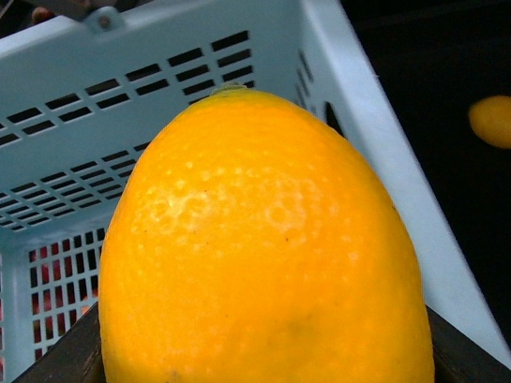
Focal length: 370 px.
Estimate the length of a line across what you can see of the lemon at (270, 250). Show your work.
Actual span ~ 6.0 cm
Edge pixels: (102, 250), (414, 250)
Span in pixels = 414 - 102 = 312 px
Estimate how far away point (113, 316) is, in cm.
6.6
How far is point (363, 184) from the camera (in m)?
0.067
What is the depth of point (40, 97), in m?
0.240
